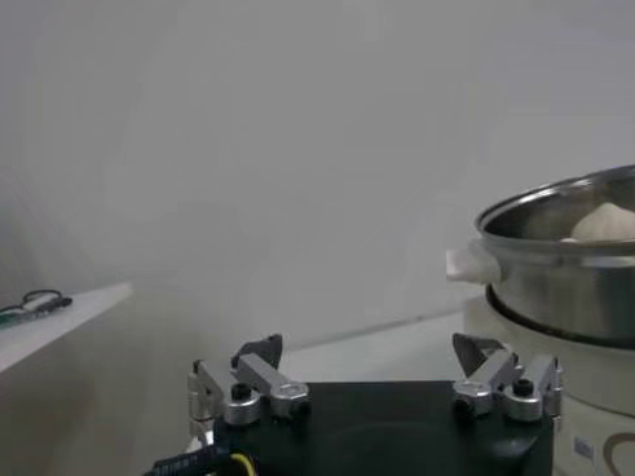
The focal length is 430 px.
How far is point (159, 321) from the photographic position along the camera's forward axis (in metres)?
0.826

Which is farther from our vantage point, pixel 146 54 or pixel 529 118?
pixel 146 54

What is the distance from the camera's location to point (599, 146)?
67.6cm

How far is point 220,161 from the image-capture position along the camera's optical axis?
2.482ft

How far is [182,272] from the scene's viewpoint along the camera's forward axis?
802 mm

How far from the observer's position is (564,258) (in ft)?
0.901

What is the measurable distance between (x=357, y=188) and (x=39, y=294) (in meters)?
0.541

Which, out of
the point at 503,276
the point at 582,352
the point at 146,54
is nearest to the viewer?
the point at 582,352

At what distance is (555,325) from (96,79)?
79.2cm

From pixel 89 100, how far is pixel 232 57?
26.3cm

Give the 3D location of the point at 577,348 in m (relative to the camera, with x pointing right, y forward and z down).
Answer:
(0.181, 0.284, 0.077)

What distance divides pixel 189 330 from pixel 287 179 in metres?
0.345

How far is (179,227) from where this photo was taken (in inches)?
30.98

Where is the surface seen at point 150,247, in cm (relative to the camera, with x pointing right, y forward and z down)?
(-30.4, 80.0, 1.8)

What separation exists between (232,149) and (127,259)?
28.7 cm

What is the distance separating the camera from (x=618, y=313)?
10.15 inches

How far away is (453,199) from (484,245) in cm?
37.6

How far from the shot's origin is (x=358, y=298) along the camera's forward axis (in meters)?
0.773

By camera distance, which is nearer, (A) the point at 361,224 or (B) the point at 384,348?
(B) the point at 384,348

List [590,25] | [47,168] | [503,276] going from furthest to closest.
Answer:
[47,168]
[590,25]
[503,276]

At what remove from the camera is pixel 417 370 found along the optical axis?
59.2 centimetres

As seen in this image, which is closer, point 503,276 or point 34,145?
point 503,276

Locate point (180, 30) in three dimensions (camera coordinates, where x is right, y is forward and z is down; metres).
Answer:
(-0.226, 0.725, -0.344)
